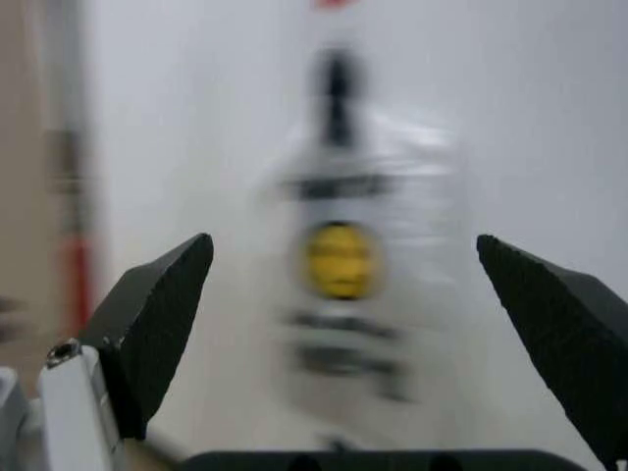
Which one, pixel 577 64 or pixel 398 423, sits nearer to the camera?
pixel 577 64

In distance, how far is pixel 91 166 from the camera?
0.87m

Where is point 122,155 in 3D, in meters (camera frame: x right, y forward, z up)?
(-0.464, 0.777, 0.151)

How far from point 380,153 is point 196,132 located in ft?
1.27

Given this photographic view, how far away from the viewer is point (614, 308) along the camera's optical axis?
0.251 feet

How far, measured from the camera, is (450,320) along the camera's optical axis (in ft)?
1.23

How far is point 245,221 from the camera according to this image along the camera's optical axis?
0.56 meters

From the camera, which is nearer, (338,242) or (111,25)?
(338,242)

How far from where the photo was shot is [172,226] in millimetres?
683

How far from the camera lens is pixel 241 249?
57.2 centimetres

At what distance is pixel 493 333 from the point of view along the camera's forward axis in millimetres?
366

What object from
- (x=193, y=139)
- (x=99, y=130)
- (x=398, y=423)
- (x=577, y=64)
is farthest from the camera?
(x=99, y=130)

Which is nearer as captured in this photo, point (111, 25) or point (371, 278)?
point (371, 278)

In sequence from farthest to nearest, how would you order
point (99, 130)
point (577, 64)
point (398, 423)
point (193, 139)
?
point (99, 130) → point (193, 139) → point (398, 423) → point (577, 64)

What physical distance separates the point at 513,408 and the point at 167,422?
71.1 cm

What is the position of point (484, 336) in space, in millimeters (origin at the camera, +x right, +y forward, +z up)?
(203, 371, -87)

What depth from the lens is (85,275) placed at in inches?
36.14

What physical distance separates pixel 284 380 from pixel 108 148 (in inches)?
25.74

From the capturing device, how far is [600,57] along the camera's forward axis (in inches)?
11.88

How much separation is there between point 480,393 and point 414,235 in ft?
0.53

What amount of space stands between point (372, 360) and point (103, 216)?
78.2cm

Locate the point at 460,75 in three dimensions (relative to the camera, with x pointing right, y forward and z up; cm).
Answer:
(17.3, 36.7, 14.1)

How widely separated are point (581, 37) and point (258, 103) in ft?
1.38
